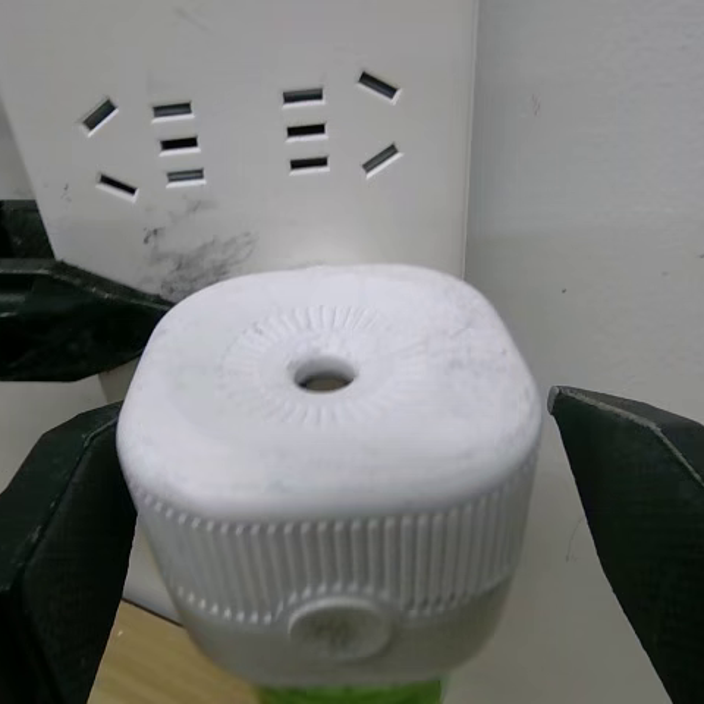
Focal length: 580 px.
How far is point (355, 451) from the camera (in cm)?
6.7
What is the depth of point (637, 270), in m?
0.148
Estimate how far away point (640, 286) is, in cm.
14.9
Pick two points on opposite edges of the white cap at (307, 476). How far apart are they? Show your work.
Physical span: about 5.1 cm
Endpoints: (128, 483), (532, 468)
Span in the image = sqrt((532 - 128)^2 + (483 - 468)^2) = 404 px
